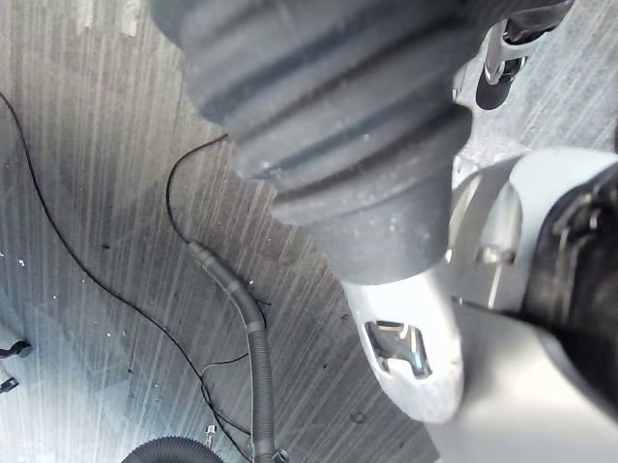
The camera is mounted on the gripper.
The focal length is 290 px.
In camera coordinates, point <24, 308> has a depth of 108.3 centimetres.
In camera coordinates, point <450, 424> has a depth of 8.5 centimetres.
In camera coordinates, point <424, 257> has a depth of 6.1 centimetres.
In camera coordinates, point <70, 112> has a depth of 71.3 centimetres.
